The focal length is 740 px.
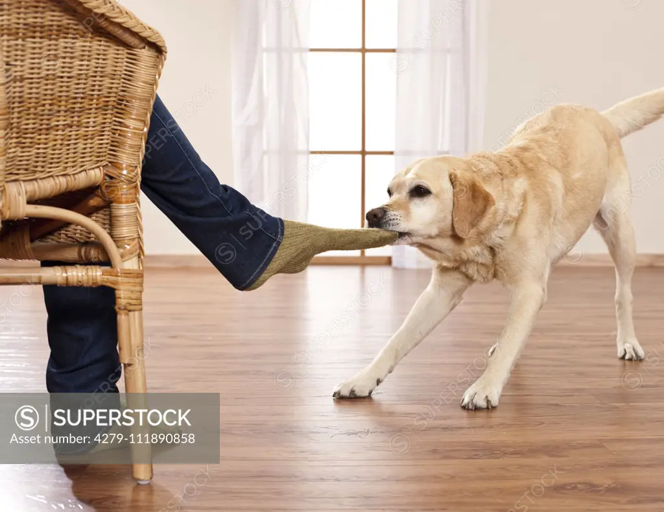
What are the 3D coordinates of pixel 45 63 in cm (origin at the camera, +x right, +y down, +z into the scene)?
(-38, -26, 98)

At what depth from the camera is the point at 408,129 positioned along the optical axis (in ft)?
14.4

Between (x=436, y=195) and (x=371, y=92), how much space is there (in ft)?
10.1

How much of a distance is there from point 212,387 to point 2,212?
0.93 metres

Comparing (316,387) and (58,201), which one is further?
(316,387)

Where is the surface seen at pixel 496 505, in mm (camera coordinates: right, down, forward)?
(254, 386, 1137)

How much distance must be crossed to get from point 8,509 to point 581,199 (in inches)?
62.4

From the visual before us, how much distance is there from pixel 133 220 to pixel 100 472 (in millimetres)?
441

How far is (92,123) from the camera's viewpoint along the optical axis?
3.56 feet

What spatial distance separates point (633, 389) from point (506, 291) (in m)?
1.61

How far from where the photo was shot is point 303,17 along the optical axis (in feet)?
14.2

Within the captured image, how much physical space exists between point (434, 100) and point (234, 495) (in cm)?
353

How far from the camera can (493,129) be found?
4512 millimetres

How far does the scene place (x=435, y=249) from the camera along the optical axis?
1.82 m

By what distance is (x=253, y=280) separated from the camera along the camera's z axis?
1367 mm

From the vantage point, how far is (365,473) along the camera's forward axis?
1275 millimetres

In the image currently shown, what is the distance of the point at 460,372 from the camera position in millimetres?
1966

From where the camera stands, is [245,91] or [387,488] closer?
[387,488]

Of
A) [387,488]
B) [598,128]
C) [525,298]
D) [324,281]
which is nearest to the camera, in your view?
[387,488]

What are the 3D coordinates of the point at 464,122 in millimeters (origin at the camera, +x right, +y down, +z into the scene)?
(789, -797, 4383)

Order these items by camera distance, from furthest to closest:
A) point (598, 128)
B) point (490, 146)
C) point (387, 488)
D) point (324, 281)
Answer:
point (490, 146)
point (324, 281)
point (598, 128)
point (387, 488)

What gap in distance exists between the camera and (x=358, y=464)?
4.33ft
